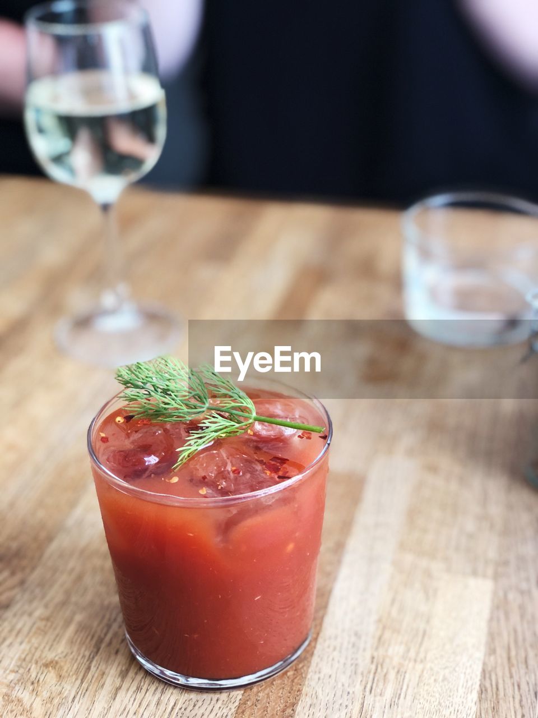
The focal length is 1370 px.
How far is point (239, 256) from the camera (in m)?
0.849
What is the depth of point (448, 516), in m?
0.595
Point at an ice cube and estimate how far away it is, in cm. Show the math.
Location: (228, 472)
Edge pixels: (185, 465), (274, 478)
Size in the image = √((274 − 185)² + (478 − 465)²) = 90 px
Real size ≈ 3.1 cm
Depth = focal length × real size / size in the image = 1370 × 3.1 / 90 = 47.2 cm
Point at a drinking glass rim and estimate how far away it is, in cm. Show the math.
Location: (209, 500)
Edge pixels: (104, 474), (328, 450)
Size in the image = √((328 − 104)² + (474 − 450)²) = 225 px
Real size ≈ 7.6 cm
Depth = focal length × real size / size in the image = 1370 × 7.6 / 225 = 46.3 cm
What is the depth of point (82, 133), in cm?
71.8
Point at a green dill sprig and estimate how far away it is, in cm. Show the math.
Location: (191, 401)
Edge pixels: (115, 376), (319, 433)
Size in the image = √((319 − 115)² + (433 − 376)²) = 212 px
Real size ≈ 7.6 cm
Depth = focal length × real size / size in the image = 1370 × 7.6 / 212 = 49.1 cm
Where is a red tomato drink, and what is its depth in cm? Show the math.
Location: (215, 538)
Edge pixels: (217, 687), (247, 390)
Size in the image = √((247 − 217)² + (687 − 390)²) = 299 px
Real size ≈ 10.5 cm
Depth = focal length × real size / size in the image = 1370 × 10.5 / 299 = 48.1 cm
